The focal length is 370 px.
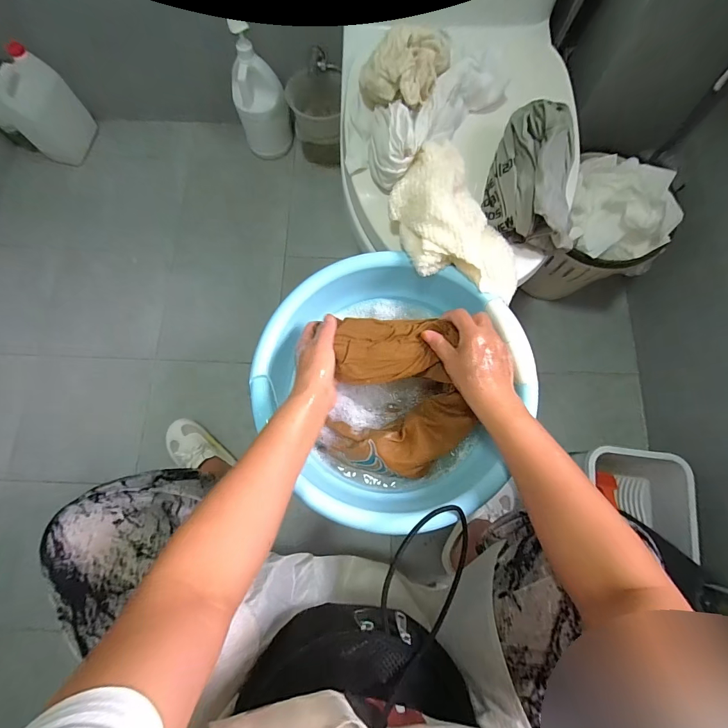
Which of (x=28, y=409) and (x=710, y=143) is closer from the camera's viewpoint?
(x=710, y=143)

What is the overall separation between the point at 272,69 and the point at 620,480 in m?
1.227

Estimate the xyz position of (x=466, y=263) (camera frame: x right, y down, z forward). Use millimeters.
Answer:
(128, -126, 457)

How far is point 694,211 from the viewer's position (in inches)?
29.74

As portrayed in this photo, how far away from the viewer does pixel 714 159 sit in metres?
0.697

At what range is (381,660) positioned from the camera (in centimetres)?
32.9

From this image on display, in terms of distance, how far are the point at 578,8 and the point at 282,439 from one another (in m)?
0.918

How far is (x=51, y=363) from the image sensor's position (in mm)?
899

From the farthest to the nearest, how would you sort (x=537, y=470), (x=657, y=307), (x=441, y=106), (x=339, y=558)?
(x=657, y=307)
(x=339, y=558)
(x=441, y=106)
(x=537, y=470)

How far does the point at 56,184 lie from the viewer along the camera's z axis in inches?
41.15

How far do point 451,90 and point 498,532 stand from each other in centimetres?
62.2

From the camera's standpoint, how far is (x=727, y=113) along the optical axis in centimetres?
66.5

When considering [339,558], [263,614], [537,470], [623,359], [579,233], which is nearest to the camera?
[537,470]

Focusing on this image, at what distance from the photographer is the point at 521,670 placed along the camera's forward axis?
361mm

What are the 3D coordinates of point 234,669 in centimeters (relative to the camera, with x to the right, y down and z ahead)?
(-13.8, 32.5, 38.9)

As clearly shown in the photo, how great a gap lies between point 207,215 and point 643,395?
1213 mm

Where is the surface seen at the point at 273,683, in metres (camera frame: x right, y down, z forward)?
(-0.096, 0.339, 0.388)

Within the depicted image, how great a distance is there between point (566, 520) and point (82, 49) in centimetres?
141.2

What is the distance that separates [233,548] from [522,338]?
1.281 ft

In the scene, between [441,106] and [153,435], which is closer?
[441,106]

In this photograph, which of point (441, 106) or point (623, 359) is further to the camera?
point (623, 359)

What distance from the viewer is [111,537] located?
0.397 meters

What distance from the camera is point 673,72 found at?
0.679 m
